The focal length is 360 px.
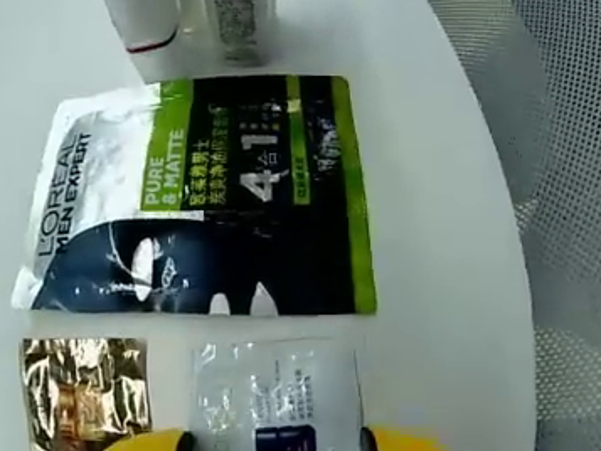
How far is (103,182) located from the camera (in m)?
0.144

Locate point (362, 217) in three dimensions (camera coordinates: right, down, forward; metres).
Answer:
(0.027, -0.004, 0.151)

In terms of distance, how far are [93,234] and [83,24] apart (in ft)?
0.583

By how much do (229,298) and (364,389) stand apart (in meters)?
0.064

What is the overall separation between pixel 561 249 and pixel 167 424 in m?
0.215

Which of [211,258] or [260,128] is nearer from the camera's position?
[211,258]

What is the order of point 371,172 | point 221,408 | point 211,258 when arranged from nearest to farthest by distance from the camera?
point 221,408 → point 211,258 → point 371,172

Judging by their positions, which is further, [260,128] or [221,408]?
[260,128]

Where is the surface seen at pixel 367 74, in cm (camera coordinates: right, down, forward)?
(3.8, -8.4, 18.2)

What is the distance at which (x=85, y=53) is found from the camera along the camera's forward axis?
0.594ft

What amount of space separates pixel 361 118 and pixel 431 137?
0.038 meters

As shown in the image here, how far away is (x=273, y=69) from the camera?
0.584 feet

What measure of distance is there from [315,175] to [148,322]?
0.093 metres

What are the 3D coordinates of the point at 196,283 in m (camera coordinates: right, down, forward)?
(-0.041, 0.022, 0.133)

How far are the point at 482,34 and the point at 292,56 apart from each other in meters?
0.165

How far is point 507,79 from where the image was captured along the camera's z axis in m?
0.214

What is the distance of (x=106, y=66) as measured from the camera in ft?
0.575

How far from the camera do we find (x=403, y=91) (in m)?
0.180

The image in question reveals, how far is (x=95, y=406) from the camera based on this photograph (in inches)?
4.47

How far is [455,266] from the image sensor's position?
14.8 cm

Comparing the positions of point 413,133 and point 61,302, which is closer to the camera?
point 61,302

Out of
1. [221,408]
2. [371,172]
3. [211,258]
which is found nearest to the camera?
[221,408]

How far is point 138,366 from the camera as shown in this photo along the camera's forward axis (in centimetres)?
12.2
